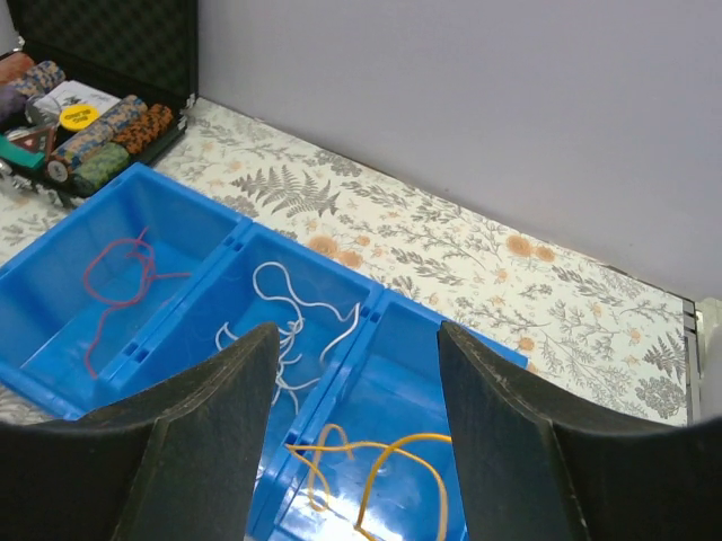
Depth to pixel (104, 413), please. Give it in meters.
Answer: 0.074 m
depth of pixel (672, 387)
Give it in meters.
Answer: 0.559 m
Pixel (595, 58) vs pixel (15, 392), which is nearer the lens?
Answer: pixel (15, 392)
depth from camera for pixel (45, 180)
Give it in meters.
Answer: 0.536 m
